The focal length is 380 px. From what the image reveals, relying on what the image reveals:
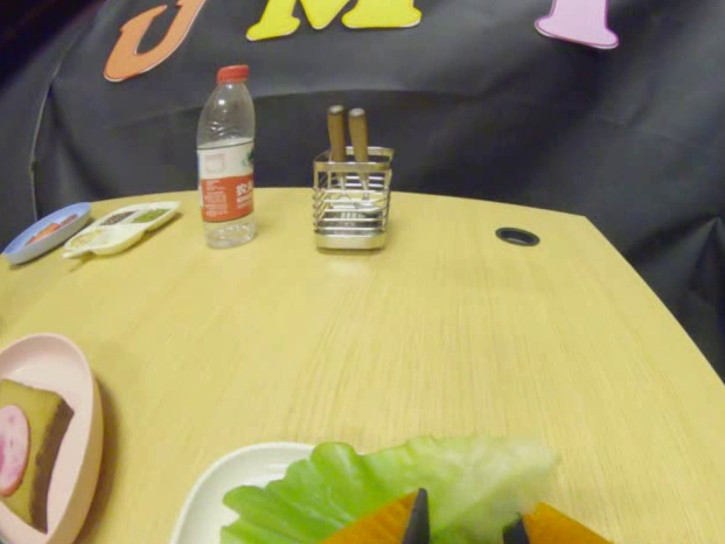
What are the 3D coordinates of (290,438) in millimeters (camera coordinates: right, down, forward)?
(-49, 106, 199)

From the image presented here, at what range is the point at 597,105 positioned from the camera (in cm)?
54.9

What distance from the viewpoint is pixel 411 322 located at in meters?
0.306

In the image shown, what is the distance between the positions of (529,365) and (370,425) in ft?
0.432

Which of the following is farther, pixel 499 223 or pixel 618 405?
pixel 499 223

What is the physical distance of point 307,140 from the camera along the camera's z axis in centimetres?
69.4

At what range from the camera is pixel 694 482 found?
0.126m

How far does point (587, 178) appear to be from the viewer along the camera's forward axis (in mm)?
623

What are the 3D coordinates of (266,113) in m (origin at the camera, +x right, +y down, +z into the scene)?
(-0.218, -0.363, 0.674)

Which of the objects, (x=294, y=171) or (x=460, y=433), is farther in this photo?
(x=294, y=171)

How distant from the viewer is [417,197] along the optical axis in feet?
2.061

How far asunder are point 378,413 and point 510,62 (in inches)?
27.13

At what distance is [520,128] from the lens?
61.9 centimetres

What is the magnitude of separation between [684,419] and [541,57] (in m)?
0.700

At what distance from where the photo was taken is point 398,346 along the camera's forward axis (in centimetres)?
27.8

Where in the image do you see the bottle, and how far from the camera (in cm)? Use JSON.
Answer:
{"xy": [227, 160], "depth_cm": 37.2}

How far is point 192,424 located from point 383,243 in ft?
0.953

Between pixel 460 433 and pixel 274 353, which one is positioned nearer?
pixel 460 433
